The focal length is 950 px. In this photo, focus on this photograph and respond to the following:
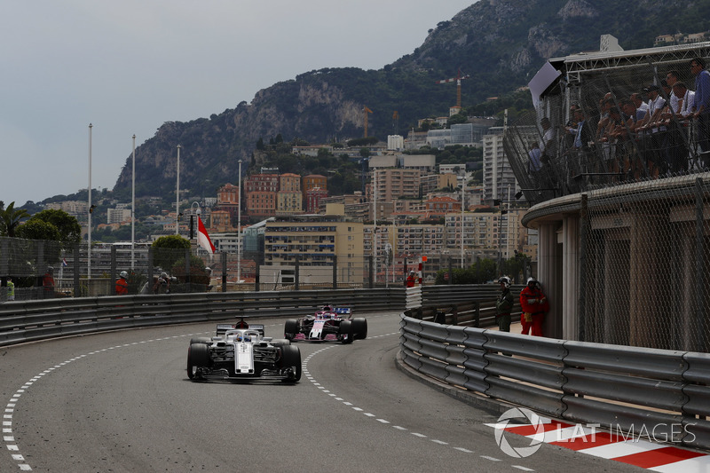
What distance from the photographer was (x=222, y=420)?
10.3m

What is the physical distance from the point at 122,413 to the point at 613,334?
7605 mm

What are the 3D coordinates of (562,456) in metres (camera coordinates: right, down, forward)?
(1.86, 1.98, 8.56)

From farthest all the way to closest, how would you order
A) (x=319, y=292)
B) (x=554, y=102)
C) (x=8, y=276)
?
1. (x=319, y=292)
2. (x=8, y=276)
3. (x=554, y=102)

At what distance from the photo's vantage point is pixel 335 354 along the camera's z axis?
1986 cm

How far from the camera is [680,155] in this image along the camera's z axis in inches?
464

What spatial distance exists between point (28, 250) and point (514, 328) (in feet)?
44.8

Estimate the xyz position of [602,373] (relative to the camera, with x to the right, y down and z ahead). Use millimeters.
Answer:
(2555, 1413, 9852)

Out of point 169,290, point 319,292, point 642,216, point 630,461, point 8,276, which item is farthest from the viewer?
point 319,292

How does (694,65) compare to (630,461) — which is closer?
(630,461)

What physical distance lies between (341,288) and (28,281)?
1557cm

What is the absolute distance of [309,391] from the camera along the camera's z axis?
13.3 m

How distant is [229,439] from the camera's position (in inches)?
356

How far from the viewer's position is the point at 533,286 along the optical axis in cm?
1902

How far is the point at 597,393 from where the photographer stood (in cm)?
986

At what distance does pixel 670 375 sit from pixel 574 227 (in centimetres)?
819

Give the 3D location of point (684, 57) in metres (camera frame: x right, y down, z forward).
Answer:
(6.67, -3.63, 19.28)

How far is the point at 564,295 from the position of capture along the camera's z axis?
17.8 meters

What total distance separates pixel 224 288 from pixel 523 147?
1507cm

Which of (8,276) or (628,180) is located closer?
(628,180)

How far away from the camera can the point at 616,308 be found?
46.3 ft

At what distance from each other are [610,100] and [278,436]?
23.0 feet

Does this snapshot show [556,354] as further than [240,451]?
Yes
